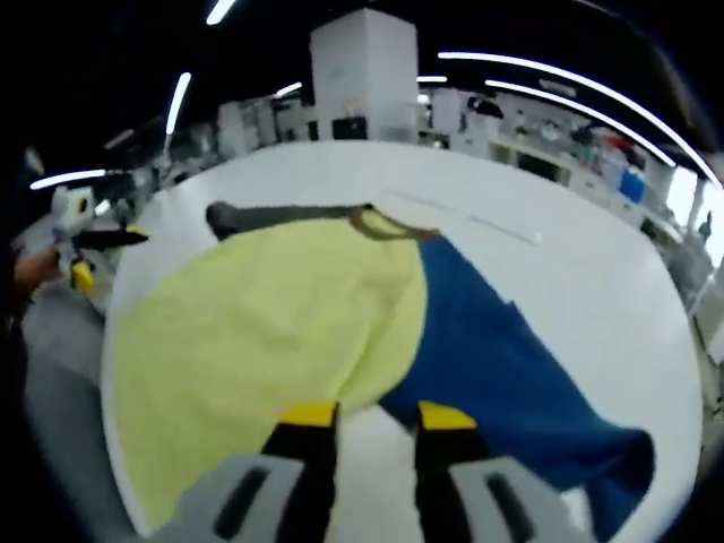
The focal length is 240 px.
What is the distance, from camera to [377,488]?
0.101m

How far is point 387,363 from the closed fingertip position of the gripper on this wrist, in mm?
30

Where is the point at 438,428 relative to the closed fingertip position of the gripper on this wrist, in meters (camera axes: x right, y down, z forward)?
(0.016, -0.001, -0.046)

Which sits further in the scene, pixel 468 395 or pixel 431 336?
pixel 431 336

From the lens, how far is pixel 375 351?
16.5 cm

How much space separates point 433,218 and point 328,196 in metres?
0.199

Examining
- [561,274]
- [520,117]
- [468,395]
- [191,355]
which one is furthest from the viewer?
[520,117]

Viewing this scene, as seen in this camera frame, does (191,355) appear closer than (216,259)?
Yes

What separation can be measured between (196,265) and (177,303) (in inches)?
3.08

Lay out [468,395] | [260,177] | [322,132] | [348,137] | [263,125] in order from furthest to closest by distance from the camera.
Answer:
1. [263,125]
2. [322,132]
3. [348,137]
4. [260,177]
5. [468,395]

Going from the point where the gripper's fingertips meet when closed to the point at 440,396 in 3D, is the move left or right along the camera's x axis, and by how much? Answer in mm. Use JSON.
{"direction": "right", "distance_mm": 34}

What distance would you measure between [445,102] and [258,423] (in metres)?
2.575

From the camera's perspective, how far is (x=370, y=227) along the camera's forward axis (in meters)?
0.298

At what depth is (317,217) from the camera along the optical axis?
330mm

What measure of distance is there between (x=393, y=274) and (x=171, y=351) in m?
0.240

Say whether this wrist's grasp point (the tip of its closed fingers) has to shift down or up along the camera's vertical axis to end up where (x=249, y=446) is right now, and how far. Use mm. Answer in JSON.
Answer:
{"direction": "down", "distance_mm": 46}

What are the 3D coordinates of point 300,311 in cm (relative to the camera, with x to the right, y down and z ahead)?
(-6.1, 1.6, 19.8)

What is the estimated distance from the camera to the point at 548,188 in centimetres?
50.5

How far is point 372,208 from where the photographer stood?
0.339m

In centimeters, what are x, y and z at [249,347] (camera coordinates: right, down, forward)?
(-10.0, 4.6, 17.4)

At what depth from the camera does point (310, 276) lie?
0.758 feet

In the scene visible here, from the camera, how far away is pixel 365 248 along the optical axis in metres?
0.258

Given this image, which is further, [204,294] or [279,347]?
[204,294]

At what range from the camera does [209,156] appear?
145.24 inches

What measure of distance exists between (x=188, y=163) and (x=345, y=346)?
5.792 m

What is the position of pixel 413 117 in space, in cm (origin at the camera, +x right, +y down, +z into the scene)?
(44.7, -186.4, 199.3)

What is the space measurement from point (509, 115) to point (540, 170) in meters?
2.473
